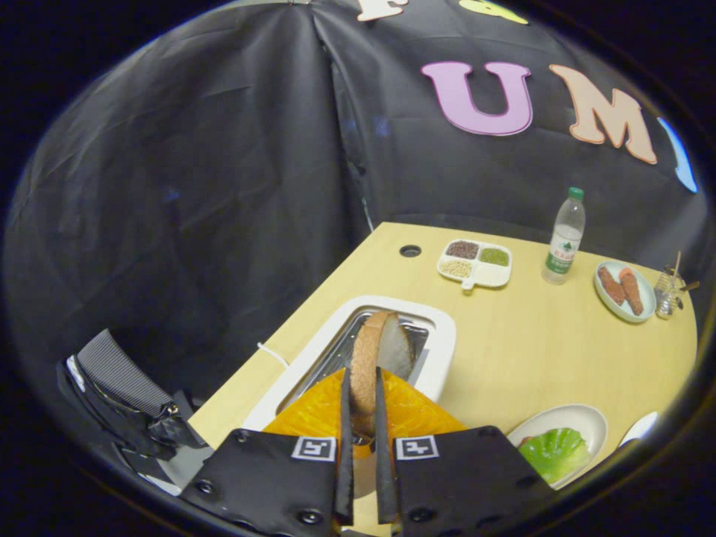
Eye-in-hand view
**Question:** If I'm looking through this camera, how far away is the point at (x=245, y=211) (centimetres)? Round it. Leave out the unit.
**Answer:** 67

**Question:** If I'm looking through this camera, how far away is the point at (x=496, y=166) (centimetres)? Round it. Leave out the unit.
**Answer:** 59

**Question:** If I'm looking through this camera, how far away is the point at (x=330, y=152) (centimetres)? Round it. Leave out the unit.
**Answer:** 72

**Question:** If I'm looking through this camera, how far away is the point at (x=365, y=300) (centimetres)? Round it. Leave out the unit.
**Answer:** 26

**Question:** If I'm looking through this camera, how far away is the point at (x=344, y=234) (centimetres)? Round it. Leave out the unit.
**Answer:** 89

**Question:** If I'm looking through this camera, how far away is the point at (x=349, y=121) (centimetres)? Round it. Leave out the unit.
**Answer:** 71

